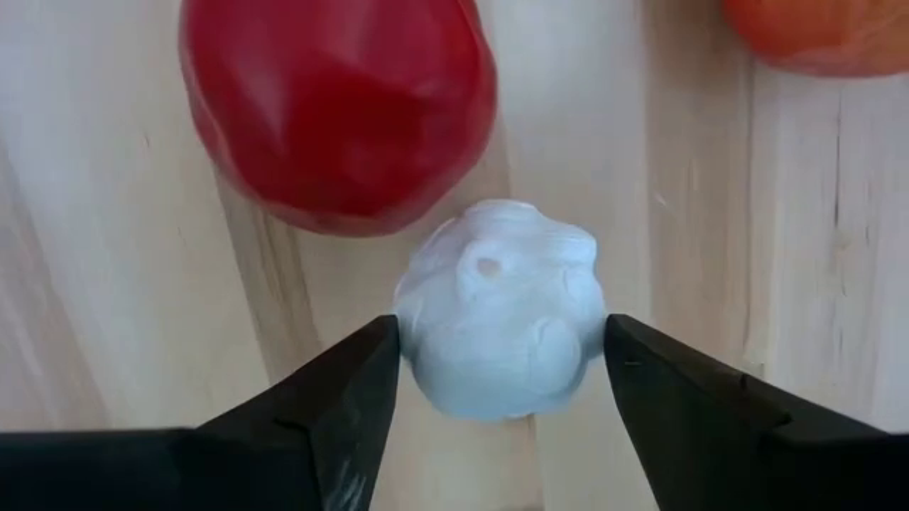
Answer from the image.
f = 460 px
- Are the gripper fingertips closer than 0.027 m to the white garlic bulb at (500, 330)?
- yes
